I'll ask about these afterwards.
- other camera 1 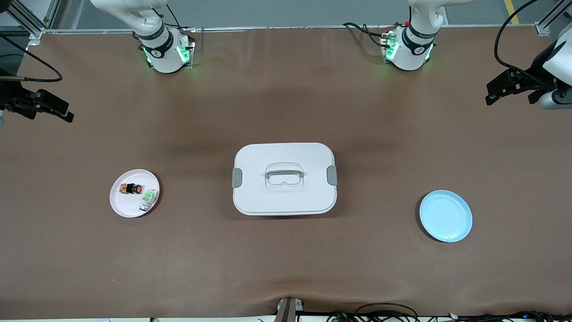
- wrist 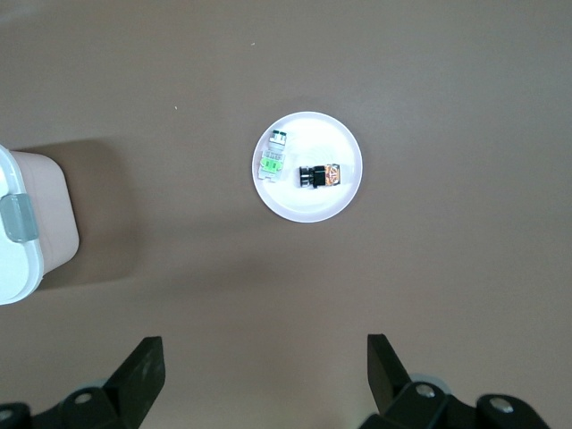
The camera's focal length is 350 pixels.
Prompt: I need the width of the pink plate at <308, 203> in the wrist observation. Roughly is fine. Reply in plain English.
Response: The real width of the pink plate at <308, 203> in the wrist observation is roughly 187 millimeters.

